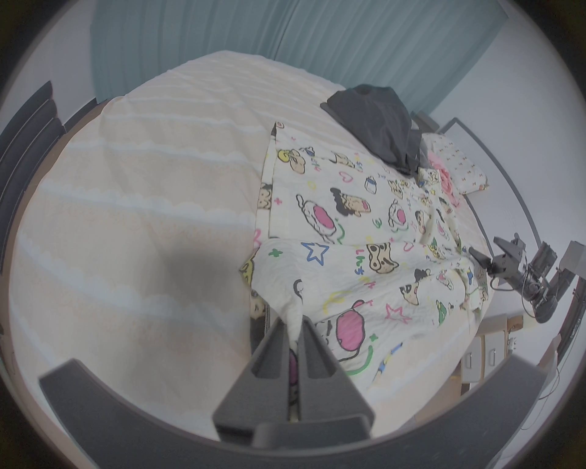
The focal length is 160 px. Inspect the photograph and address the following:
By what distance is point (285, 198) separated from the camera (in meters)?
0.15

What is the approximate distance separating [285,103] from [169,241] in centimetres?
36.1

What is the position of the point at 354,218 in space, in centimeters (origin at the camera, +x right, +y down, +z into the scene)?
(7.5, -1.9, 18.1)

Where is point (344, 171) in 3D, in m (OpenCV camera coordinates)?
(0.078, -0.093, 0.220)

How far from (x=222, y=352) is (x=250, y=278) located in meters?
0.06

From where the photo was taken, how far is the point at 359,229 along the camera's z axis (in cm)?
17.5

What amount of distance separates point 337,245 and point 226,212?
0.10 m

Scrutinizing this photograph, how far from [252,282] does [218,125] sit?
21.1cm

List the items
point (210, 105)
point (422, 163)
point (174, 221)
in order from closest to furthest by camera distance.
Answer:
point (174, 221), point (210, 105), point (422, 163)

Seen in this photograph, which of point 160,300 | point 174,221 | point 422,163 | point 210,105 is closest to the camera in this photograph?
point 160,300

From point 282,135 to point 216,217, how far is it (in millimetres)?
156

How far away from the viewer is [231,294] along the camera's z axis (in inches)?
4.04

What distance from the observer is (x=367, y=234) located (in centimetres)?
17.5

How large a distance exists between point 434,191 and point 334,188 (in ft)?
1.35

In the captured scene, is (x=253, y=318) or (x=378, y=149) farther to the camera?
(x=378, y=149)

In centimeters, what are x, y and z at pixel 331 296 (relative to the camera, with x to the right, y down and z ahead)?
(2.9, 4.6, 11.1)

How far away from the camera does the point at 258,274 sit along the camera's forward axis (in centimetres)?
10.5

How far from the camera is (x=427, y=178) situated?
33.8 cm

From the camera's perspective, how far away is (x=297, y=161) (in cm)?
18.9

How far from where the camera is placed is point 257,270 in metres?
0.11

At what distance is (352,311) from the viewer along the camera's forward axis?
10.5cm

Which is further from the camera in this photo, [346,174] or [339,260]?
[346,174]

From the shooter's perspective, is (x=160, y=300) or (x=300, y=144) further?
(x=300, y=144)
